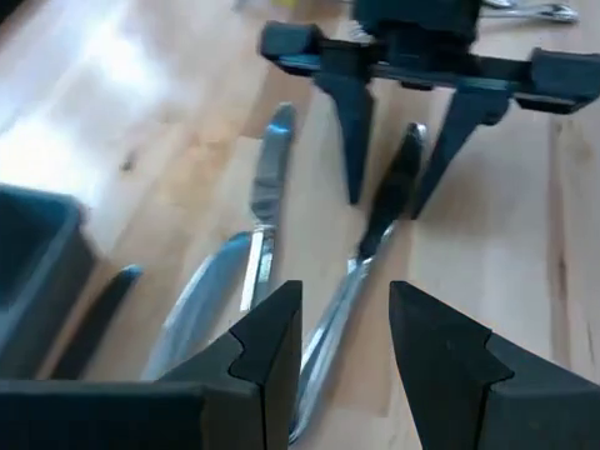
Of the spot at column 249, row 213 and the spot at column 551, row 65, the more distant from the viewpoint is the spot at column 249, row 213.
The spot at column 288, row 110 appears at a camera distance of 0.304 m.
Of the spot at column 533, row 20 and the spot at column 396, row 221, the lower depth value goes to the spot at column 396, row 221.
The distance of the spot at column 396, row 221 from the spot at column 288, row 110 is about 0.122 m.
